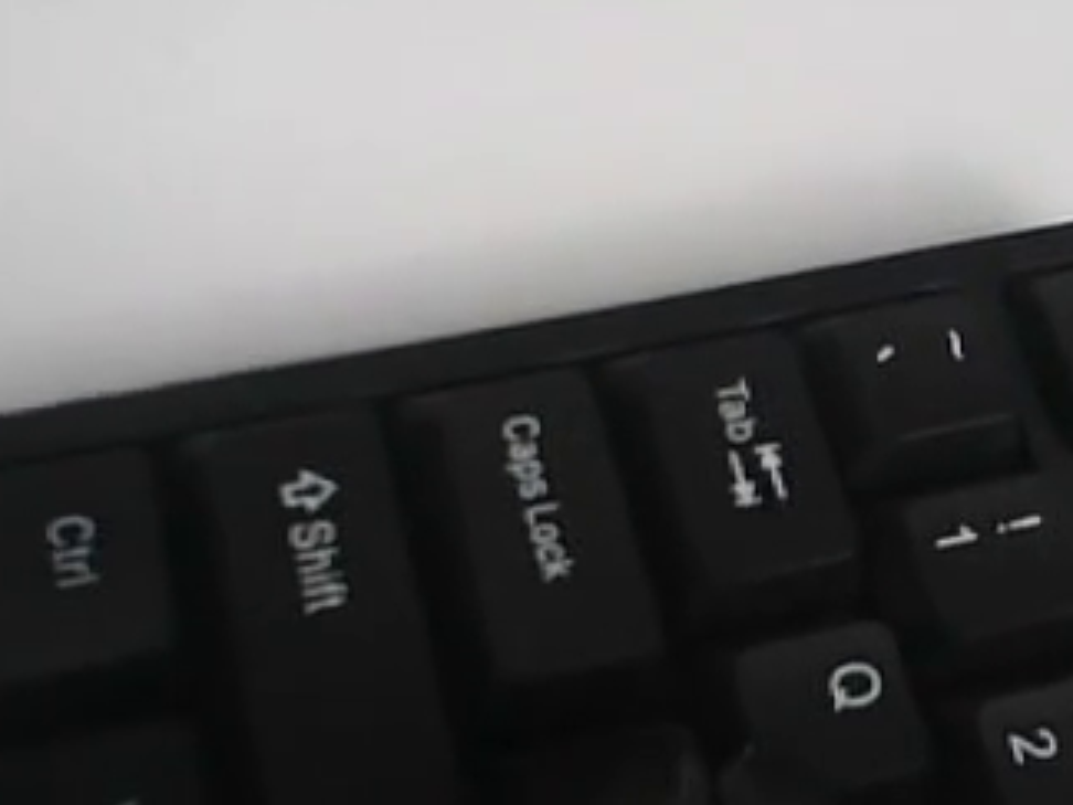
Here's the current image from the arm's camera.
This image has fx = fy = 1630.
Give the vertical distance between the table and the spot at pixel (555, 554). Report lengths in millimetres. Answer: About 18 millimetres
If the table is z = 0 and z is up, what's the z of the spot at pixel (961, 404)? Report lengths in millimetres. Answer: About 19 millimetres
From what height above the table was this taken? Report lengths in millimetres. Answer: About 146 millimetres
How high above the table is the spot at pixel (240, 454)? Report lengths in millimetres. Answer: About 17 millimetres
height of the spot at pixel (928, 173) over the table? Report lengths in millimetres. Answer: About 0 millimetres
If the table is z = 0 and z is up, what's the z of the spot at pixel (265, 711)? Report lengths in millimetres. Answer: About 17 millimetres
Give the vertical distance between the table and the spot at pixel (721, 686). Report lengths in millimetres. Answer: About 18 millimetres
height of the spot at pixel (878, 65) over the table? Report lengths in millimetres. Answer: About 0 millimetres
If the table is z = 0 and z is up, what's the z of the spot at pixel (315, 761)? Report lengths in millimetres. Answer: About 17 millimetres
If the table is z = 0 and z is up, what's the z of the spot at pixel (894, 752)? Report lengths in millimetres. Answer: About 19 millimetres
